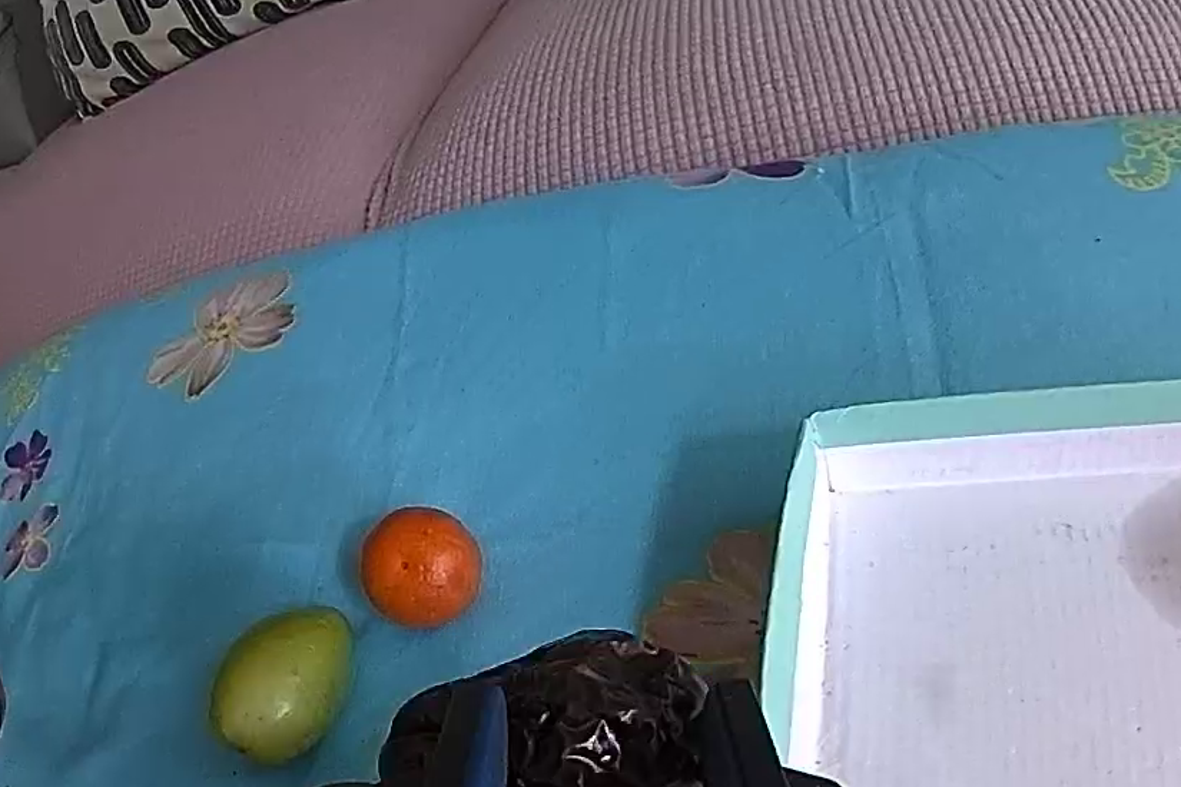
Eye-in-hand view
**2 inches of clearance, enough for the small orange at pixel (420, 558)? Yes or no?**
yes

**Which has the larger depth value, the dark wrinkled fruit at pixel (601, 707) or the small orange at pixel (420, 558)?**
The small orange is further.

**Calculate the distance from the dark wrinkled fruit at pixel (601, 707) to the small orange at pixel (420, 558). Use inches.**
It comes to 5.3 inches.

